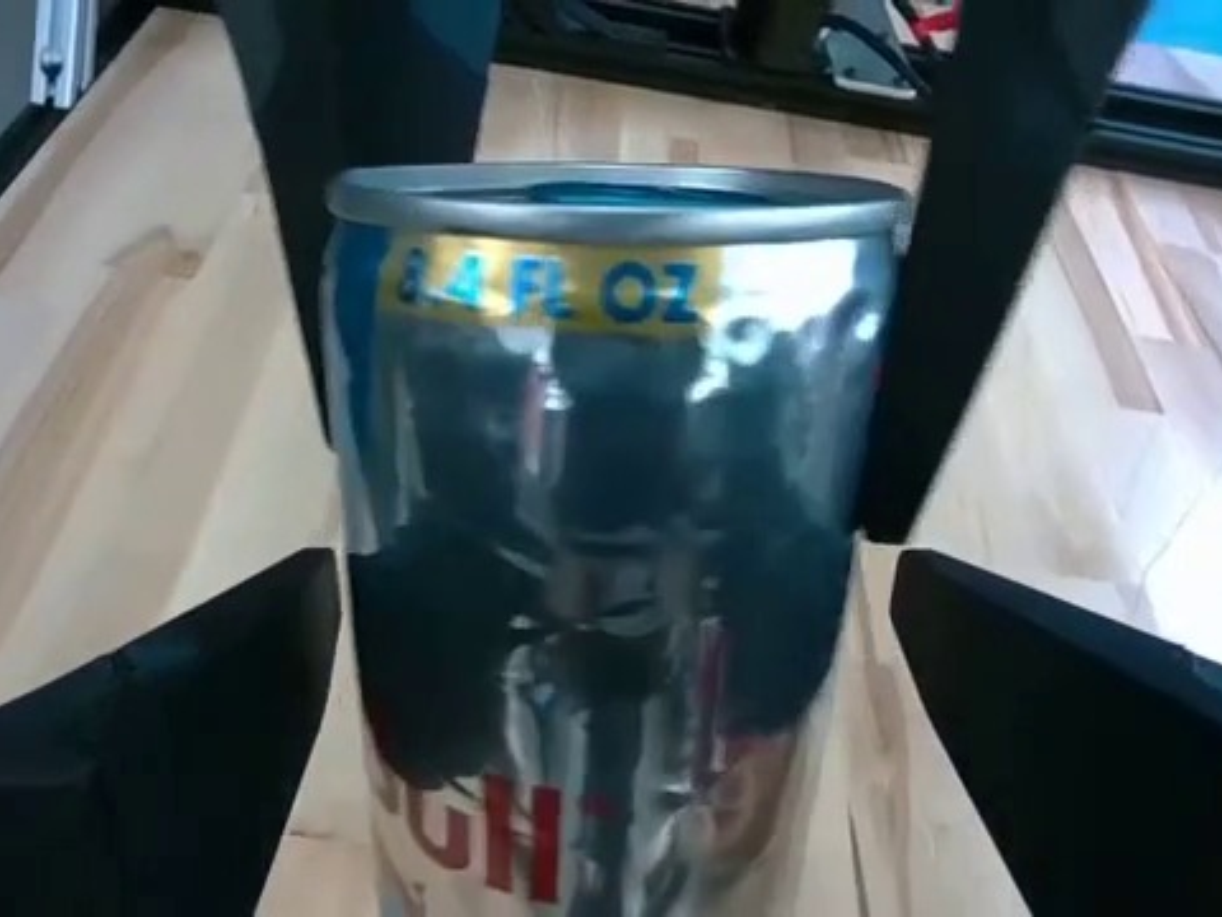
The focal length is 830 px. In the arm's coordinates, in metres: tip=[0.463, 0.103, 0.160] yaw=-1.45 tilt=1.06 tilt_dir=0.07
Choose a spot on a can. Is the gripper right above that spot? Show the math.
Can: at (602, 340)
Spot straight below the gripper: (544, 881)
Error right in the picture ~ -0.013 m (measured in the arm's xy plane; from this camera angle, the point appears right of the landing spot)
Error up in the picture ~ -0.016 m (measured in the arm's xy plane; from this camera angle, the point appears above the landing spot)
Picture right, in the arm's axes = (cos(yaw), sin(yaw)) = (cos(-1.45), sin(-1.45)) = (0.121, -0.993)
Picture up, in the arm's axes = (-sin(yaw), cos(yaw)) = (0.993, 0.121)
Move = error right * picture right + error up * picture up = -0.013 * (0.121, -0.993) + (-0.016) * (0.993, 0.121) = (-0.017, 0.011) m
Goal = tip + move = (0.463, 0.103) + (-0.017, 0.011) = (0.446, 0.114) m
Distance to move = sqrt((-0.017)**2 + 0.011**2) = 0.02025 m
Lined up (within 0.02 m)? 0.02025 >= 0.02, so no
